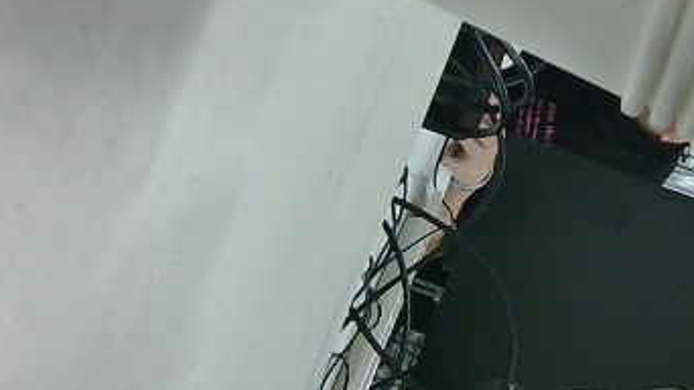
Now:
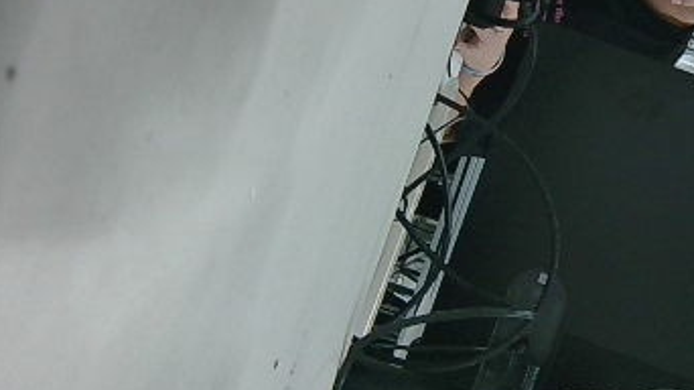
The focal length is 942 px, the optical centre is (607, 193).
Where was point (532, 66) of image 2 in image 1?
[501, 176]
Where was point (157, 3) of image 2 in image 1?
[27, 79]
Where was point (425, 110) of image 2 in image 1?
[378, 212]
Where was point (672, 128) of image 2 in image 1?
[639, 239]
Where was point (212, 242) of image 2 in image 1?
[104, 320]
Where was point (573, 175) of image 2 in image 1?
[540, 284]
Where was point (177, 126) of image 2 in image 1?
[55, 200]
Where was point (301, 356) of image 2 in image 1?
out of view
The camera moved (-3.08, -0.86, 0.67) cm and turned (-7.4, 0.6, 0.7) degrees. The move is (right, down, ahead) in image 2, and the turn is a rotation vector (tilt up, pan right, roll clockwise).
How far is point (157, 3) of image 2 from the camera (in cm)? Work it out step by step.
Same point in image 1: (27, 79)
Lens distortion: small
Corrected for the turn = (27, 79) rotated by (7.4, -0.6, -0.7) degrees = (-3, -41)
Parallax in x = -3 - 157 = -160 px
Pixels from centre = -3 - 607 = -610 px
Depth = (focal length × move right - pixels from centre × move ahead) / parallax = (942 × (-3.08) - (-610) × 0.67) / (-160) = (-2901.36 - (-408.7)) / (-160) = -2492.66 / (-160) = 15.6 cm
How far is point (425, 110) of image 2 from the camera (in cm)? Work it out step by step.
Same point in image 1: (378, 212)
Lens distortion: small
Corrected for the turn = (378, 212) rotated by (7.4, -0.6, -0.7) degrees = (366, 93)
Parallax in x = 366 - 425 = -59 px
Pixels from centre = 366 - 607 = -241 px
Depth = (focal length × move right - pixels from centre × move ahead) / parallax = (942 × (-3.08) - (-241) × 0.67) / (-59) = (-2901.36 - (-161.47)) / (-59) = -2739.89 / (-59) = 46.4 cm
